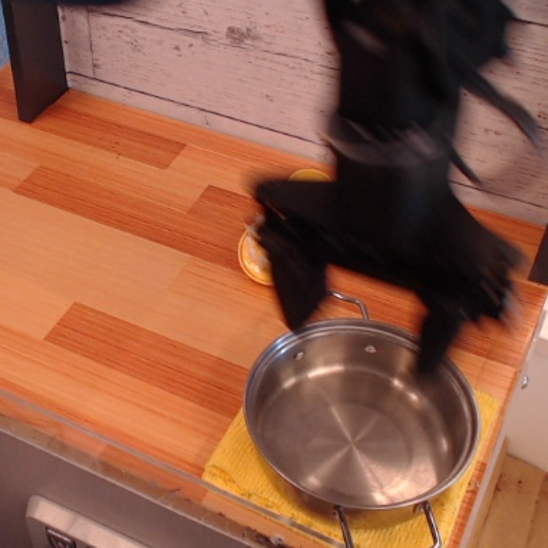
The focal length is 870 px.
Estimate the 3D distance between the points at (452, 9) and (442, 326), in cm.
11.6
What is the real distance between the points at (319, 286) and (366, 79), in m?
0.117
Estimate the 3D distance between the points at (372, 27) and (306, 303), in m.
0.132
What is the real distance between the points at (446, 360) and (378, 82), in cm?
11.4
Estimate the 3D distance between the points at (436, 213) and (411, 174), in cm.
3.7
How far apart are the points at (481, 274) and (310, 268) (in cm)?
7.1
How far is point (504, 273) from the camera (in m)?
0.283
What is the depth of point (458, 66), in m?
0.248
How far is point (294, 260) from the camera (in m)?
0.324
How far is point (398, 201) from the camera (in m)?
0.281
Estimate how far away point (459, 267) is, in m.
0.300
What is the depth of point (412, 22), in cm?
24.5
